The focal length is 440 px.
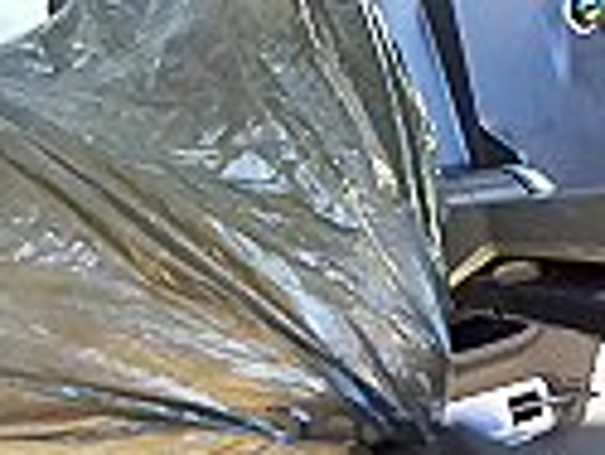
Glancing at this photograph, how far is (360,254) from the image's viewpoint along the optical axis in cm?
13.2

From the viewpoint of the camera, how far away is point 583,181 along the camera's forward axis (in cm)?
52.5

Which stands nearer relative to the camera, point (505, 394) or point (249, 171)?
point (249, 171)

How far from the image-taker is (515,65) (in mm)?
525

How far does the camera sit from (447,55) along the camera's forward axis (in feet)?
1.715

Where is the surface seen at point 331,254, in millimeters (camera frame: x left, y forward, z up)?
(-9, 131, -8)

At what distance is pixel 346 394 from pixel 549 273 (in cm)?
21.8

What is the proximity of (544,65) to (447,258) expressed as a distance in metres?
0.382

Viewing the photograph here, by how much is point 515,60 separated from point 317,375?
0.537 meters

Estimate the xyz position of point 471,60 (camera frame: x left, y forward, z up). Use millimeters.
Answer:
(-199, 510, 196)

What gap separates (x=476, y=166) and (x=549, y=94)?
144 mm

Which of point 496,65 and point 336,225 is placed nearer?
point 336,225

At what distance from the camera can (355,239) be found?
13.4 cm

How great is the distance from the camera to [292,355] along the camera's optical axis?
0.122 metres

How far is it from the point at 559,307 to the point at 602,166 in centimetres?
39.4

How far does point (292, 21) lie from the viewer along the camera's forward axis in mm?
163

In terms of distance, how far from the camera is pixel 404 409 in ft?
0.398

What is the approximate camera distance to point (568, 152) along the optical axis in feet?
1.734

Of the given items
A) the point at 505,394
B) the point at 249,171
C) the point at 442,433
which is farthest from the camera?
the point at 505,394

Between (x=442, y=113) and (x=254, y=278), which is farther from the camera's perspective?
(x=442, y=113)

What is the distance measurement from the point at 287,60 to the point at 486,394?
43.2cm

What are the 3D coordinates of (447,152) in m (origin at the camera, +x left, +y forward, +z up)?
(-0.171, 0.512, 0.088)

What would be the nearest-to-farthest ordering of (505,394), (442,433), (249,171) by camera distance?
(442,433)
(249,171)
(505,394)
